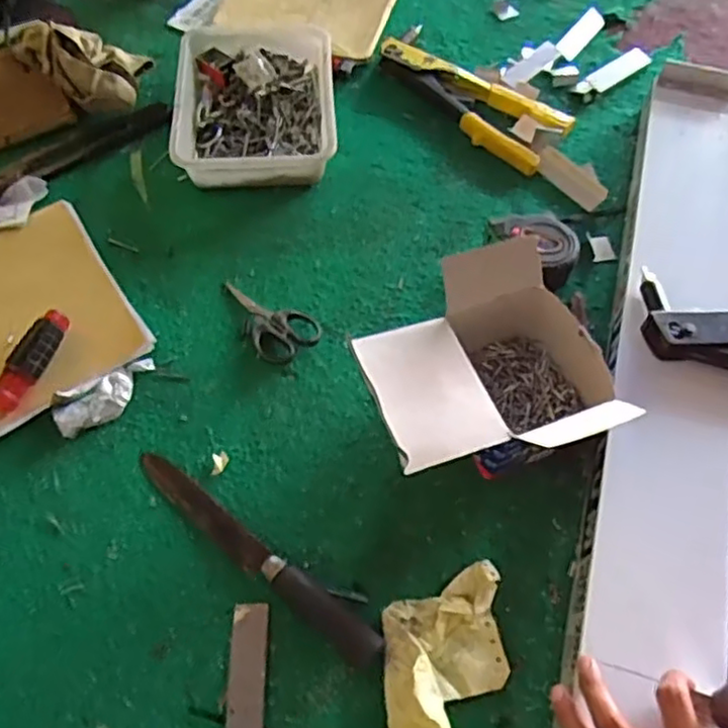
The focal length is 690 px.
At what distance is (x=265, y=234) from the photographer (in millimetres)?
710

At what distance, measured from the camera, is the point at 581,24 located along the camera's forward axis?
2.912 ft

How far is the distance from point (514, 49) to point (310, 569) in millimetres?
682

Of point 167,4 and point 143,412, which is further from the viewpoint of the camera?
point 167,4

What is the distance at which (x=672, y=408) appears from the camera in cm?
57.6

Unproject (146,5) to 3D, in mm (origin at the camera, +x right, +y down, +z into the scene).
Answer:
(-288, -474, 909)

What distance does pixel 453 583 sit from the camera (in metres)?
0.537

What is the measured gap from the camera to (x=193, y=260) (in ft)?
2.261

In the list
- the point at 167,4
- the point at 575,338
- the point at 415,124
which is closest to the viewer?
the point at 575,338

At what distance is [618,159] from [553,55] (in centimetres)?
17.1

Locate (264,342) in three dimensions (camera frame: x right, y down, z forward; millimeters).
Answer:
(-92, -20, 637)

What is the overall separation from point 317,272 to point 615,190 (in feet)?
1.146

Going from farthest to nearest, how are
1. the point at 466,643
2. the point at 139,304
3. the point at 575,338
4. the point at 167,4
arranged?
1. the point at 167,4
2. the point at 139,304
3. the point at 575,338
4. the point at 466,643

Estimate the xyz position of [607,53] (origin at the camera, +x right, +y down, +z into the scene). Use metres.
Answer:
(0.309, -0.396, 0.874)

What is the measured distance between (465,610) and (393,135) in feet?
1.720

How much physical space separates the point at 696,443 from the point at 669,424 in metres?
0.026

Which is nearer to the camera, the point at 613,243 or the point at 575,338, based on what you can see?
the point at 575,338

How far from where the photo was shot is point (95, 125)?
774mm

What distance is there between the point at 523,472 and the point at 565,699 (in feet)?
0.605

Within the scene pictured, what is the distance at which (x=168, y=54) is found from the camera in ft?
2.810

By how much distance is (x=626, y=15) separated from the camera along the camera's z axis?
914 mm

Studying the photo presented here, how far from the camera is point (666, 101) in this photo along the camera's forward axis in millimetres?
781

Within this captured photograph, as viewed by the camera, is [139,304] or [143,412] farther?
[139,304]
